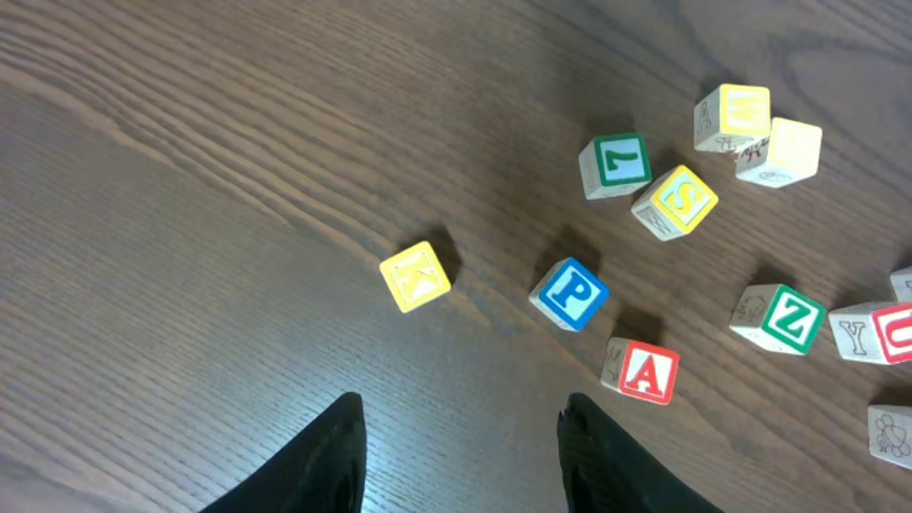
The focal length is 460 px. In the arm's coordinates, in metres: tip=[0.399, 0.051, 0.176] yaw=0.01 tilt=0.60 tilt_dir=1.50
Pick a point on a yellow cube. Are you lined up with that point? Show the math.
Yellow cube: at (413, 272)
Going straight down, the gripper lands at: (439, 355)
Error right in the picture ≈ -0.015 m
Error up in the picture ≈ 0.046 m
Picture right, in the arm's axes = (cos(yaw), sin(yaw)) = (cos(0.01), sin(0.01)) = (1.000, 0.010)
Picture up, in the arm's axes = (-sin(yaw), cos(yaw)) = (-0.010, 1.000)
Move = error right × picture right + error up × picture up = -0.015 × (1.000, 0.010) + 0.046 × (-0.010, 1.000) = (-0.015, 0.046) m
Target = tip + move = (0.399, 0.051) + (-0.015, 0.046) = (0.384, 0.097) m
Length of the move = √((-0.015)² + 0.046²) = 0.048 m
Lined up (within 0.02 m)? 0.048 ≥ 0.02, so no
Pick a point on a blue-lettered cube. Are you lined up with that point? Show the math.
Blue-lettered cube: at (616, 170)
Going straight down, the gripper lands at: (439, 355)
Error right in the picture ≈ 0.098 m
Error up in the picture ≈ 0.106 m
Picture right, in the arm's axes = (cos(yaw), sin(yaw)) = (cos(0.01), sin(0.01)) = (1.000, 0.010)
Picture up, in the arm's axes = (-sin(yaw), cos(yaw)) = (-0.010, 1.000)
Move = error right × picture right + error up × picture up = 0.098 × (1.000, 0.010) + 0.106 × (-0.010, 1.000) = (0.097, 0.107) m
Target = tip + move = (0.399, 0.051) + (0.097, 0.107) = (0.496, 0.158) m
Length of the move = √(0.097² + 0.107²) = 0.144 m
Lined up (within 0.02 m)? 0.144 ≥ 0.02, so no
